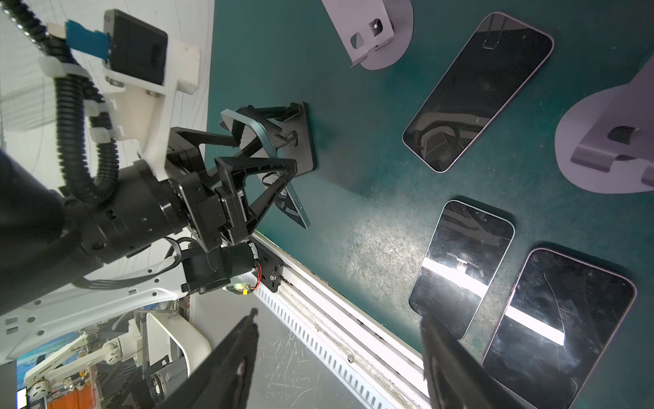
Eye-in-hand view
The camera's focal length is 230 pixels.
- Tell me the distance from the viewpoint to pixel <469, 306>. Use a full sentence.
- Pixel <469, 306> sits 0.260 meters from the camera.
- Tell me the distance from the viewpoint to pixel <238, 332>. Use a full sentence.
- Pixel <238, 332> sits 0.079 meters from the camera.
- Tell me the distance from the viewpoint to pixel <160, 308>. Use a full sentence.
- Pixel <160, 308> sits 0.789 meters from the camera.
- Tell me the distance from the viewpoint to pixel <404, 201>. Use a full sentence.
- Pixel <404, 201> sits 0.305 meters from the camera.
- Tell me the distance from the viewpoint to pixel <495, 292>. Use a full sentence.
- Pixel <495, 292> sits 0.249 meters from the camera.
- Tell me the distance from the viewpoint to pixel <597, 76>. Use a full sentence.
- Pixel <597, 76> sits 0.195 meters from the camera.
